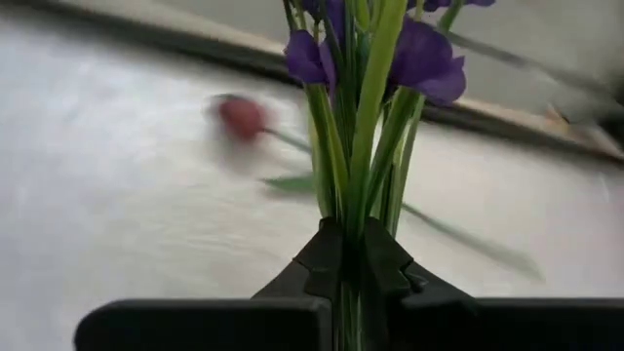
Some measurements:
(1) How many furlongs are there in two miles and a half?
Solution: There are 20 furlongs in two and a half miles.
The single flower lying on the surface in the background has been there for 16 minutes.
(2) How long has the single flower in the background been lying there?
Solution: 16 minutes
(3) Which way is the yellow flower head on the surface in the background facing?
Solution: It's red, not yellow, and faces left.
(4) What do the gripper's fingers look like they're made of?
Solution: They look like black plastic or rubber.
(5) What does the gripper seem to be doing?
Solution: It seems to be picking up or moving a bunch of flowers by their stems.
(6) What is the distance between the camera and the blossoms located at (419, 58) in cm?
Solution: 9 centimetres
